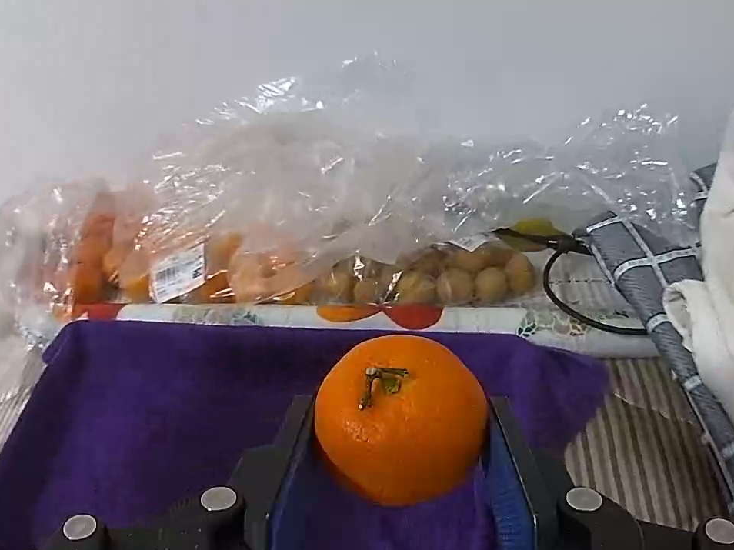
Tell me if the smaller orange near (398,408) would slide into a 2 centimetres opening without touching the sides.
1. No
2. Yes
1. No
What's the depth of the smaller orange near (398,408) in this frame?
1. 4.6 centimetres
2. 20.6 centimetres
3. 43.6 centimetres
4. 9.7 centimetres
4. 9.7 centimetres
